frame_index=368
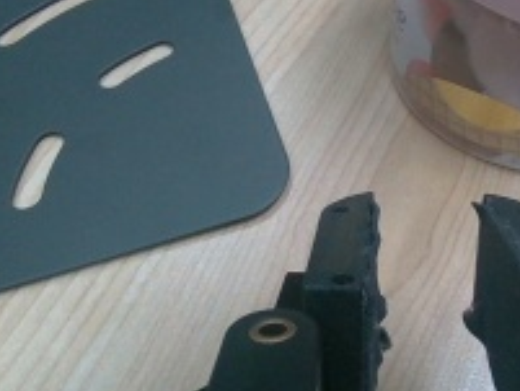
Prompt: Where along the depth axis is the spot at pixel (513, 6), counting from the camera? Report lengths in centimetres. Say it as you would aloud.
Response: Eleven centimetres

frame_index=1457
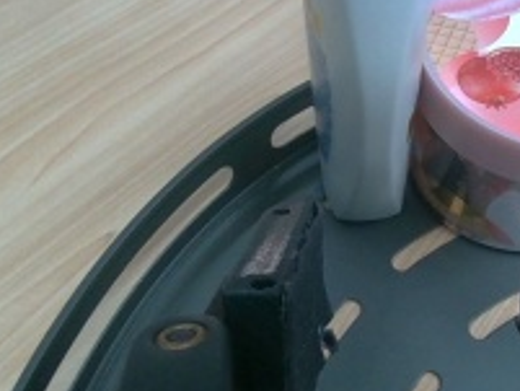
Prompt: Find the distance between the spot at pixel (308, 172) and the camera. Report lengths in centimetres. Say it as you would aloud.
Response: Twenty-five centimetres

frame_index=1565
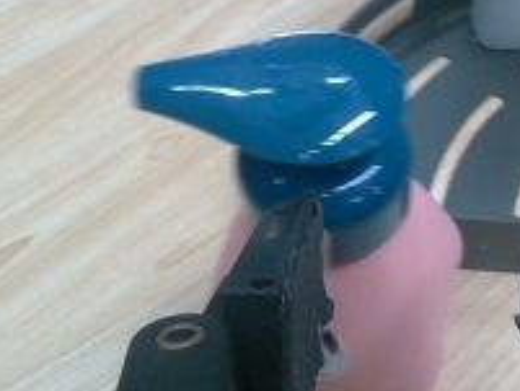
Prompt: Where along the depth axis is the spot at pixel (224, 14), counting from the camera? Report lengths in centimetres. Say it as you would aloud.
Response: Thirty-five centimetres

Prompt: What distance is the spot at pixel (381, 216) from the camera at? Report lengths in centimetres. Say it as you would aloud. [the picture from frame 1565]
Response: Ten centimetres

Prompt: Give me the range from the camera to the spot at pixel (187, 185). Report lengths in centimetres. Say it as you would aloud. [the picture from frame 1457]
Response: Twenty-two centimetres

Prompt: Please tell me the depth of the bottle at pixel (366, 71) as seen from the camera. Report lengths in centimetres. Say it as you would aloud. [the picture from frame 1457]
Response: Fifteen centimetres

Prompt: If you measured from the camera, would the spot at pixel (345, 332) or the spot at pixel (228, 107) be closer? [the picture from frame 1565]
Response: The spot at pixel (228, 107)

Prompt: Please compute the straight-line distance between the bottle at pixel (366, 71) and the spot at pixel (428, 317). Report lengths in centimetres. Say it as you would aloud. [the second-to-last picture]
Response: Eleven centimetres

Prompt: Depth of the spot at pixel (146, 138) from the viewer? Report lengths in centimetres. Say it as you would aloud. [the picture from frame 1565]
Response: Thirty centimetres

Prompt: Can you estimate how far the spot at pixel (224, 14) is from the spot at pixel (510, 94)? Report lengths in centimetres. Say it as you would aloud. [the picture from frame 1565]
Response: Eighteen centimetres

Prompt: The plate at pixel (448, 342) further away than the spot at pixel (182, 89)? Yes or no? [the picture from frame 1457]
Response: No

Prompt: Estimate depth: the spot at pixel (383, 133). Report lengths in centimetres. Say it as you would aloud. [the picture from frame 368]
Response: Seventeen centimetres

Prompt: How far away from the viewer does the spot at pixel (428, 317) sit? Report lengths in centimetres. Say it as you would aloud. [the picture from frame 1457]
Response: Twenty-one centimetres

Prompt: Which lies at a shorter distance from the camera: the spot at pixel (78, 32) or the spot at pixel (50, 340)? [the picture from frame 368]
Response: The spot at pixel (50, 340)

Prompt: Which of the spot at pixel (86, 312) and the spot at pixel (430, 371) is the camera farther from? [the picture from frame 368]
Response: The spot at pixel (86, 312)

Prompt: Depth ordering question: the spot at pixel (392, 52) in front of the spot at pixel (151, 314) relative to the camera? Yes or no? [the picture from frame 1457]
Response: Yes

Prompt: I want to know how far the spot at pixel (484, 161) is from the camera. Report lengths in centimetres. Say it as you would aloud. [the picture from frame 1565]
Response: Twenty-six centimetres

